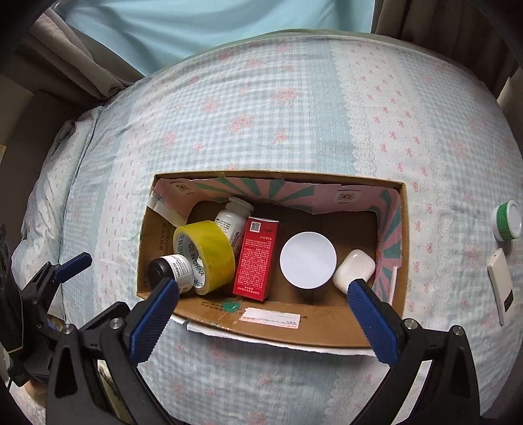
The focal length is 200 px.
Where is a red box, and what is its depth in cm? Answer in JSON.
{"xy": [257, 258], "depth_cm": 24.8}
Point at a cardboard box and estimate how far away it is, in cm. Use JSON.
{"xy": [314, 330], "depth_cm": 17.4}
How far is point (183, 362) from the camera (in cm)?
27.6
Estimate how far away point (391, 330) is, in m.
0.06
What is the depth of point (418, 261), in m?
0.22
